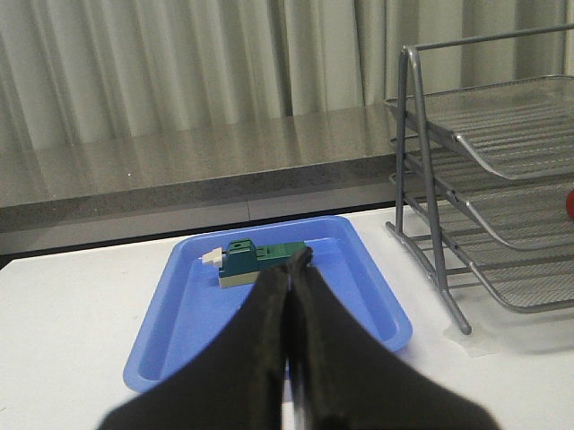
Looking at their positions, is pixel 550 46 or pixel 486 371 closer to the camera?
pixel 486 371

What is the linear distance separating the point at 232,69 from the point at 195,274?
70.0 centimetres

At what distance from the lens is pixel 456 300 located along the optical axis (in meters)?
0.48

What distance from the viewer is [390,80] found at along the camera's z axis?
1.17m

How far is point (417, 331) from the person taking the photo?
17.31 inches

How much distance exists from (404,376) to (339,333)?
1.6cm

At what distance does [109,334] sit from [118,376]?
0.08m

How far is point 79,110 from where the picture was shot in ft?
3.90

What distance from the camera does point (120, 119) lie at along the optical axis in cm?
123.5

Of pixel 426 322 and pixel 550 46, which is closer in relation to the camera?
pixel 426 322

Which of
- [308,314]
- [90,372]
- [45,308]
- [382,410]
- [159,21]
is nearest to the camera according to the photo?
[382,410]

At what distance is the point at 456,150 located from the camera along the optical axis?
411 mm

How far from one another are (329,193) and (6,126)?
100.2 cm

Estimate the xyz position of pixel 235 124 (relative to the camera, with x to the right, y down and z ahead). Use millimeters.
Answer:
(-141, -192, 1185)

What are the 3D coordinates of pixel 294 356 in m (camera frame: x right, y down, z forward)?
(0.002, 0.037, 0.102)

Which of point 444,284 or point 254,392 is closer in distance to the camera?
point 254,392

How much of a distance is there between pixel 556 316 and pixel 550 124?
22.1 cm

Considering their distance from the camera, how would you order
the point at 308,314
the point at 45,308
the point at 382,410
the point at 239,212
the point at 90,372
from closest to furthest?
the point at 382,410, the point at 308,314, the point at 90,372, the point at 45,308, the point at 239,212

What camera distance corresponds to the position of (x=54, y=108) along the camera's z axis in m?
1.24

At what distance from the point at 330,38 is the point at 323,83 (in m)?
0.12

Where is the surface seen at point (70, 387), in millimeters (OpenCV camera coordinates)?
(-210, 187, 430)

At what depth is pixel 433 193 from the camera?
18.09 inches

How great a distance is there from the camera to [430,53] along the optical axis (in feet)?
3.85
